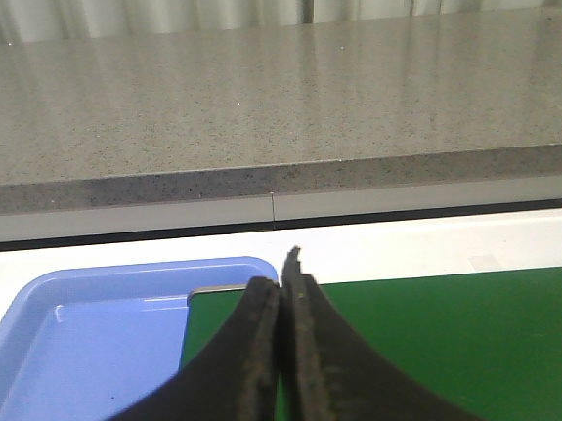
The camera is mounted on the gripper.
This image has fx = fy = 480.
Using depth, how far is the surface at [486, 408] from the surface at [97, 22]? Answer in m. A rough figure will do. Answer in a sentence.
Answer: distance from the surface at [486, 408] to the surface at [97, 22] is roughly 1.06 meters
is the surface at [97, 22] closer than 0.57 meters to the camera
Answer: no
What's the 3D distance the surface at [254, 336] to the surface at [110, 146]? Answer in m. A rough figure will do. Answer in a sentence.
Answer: The distance separating the surface at [254, 336] and the surface at [110, 146] is roughly 0.58 meters.
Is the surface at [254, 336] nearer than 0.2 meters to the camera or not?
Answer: yes
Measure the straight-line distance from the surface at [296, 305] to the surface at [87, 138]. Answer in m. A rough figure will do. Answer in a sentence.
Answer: The estimated distance from the surface at [87, 138] to the surface at [296, 305] is 0.61 meters.
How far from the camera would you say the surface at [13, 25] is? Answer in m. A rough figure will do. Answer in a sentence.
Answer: The surface at [13, 25] lies at roughly 1.05 meters from the camera.
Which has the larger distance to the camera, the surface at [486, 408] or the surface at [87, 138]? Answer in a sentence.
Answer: Between the surface at [87, 138] and the surface at [486, 408], the one that lies farther from the camera is the surface at [87, 138].
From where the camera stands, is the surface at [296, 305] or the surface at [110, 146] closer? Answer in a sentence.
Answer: From the camera's viewpoint, the closer of the surface at [296, 305] and the surface at [110, 146] is the surface at [296, 305].
